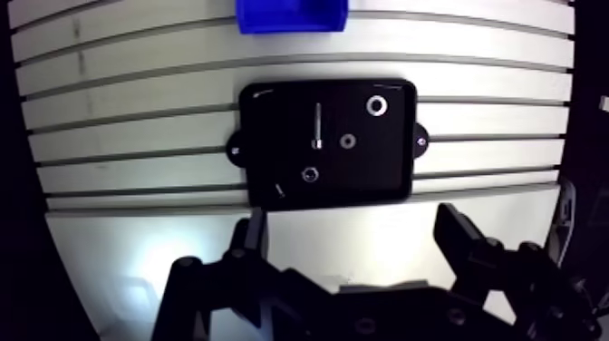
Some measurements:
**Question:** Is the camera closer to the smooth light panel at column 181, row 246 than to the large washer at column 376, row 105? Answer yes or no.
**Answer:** No.

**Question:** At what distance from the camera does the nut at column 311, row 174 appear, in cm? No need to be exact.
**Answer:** 41 centimeters.

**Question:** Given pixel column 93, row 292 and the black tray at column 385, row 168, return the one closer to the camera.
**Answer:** The black tray at column 385, row 168.

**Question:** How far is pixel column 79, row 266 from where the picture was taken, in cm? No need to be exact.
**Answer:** 46 centimeters.

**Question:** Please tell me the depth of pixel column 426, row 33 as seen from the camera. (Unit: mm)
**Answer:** 359 millimeters.

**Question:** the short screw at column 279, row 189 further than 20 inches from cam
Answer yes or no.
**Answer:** No.

